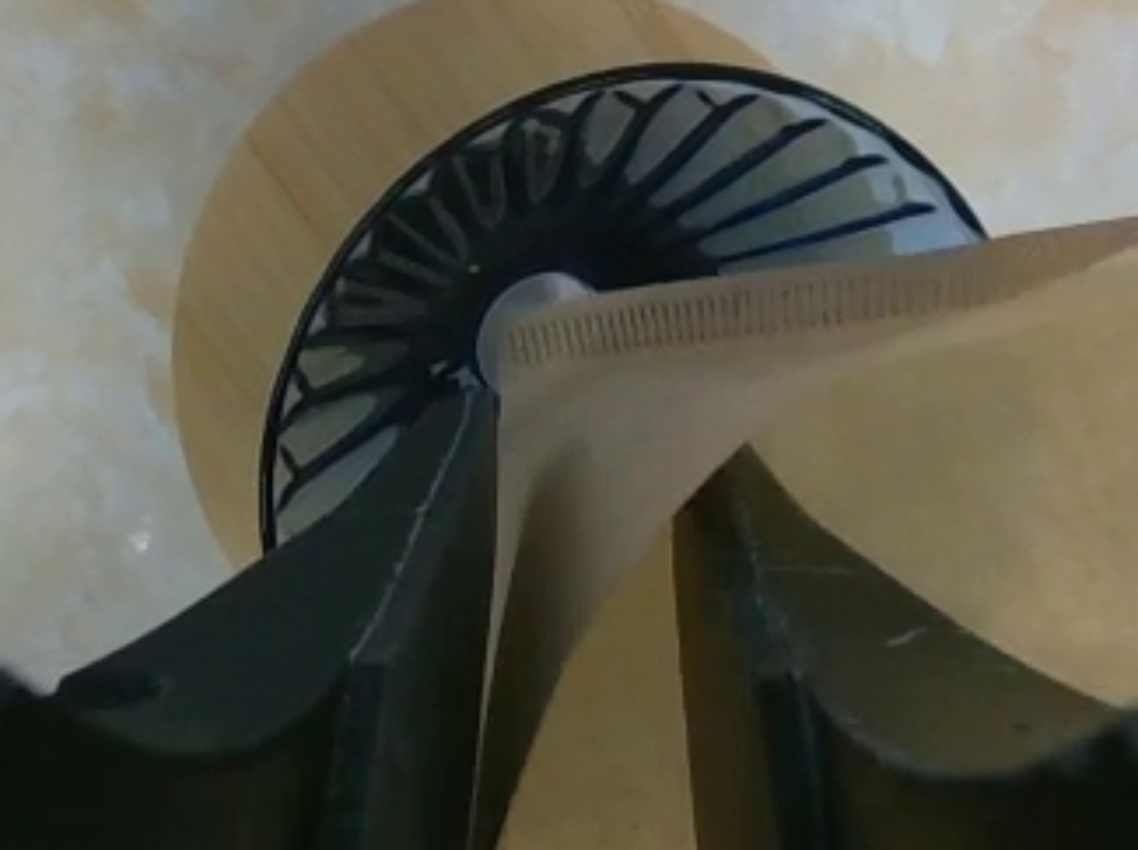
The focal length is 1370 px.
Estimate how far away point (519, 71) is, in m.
0.216
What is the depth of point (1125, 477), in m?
0.147
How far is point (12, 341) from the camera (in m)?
0.329
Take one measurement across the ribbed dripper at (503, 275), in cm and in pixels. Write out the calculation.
Actual span ≈ 7.2 cm
Edge pixels: (278, 374), (868, 116)
Span in pixels = √((868 − 278)² + (374 − 116)²) = 644 px
